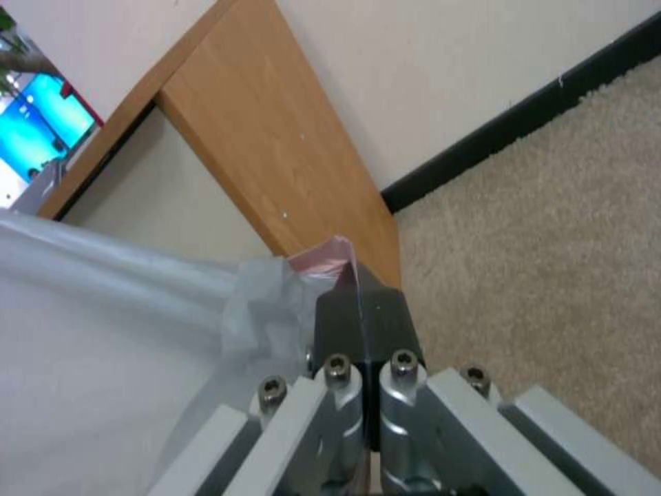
How far does the spot at pixel column 505, row 257 lie from the point of view of this shot?
Answer:
521 mm
Which is the far one, the spot at pixel column 624, row 248 or the spot at pixel column 414, row 27?
Answer:
the spot at pixel column 414, row 27
I want the one farther from the camera, the spot at pixel column 131, row 75 or the spot at pixel column 321, row 105.
Answer:
the spot at pixel column 131, row 75
Estimate the true distance between the spot at pixel column 505, row 257 and the spot at pixel column 321, row 105.
Answer:
345 mm
What's the spatial distance between the spot at pixel column 111, row 27 and the spot at pixel column 414, row 27?
Answer:
538 mm
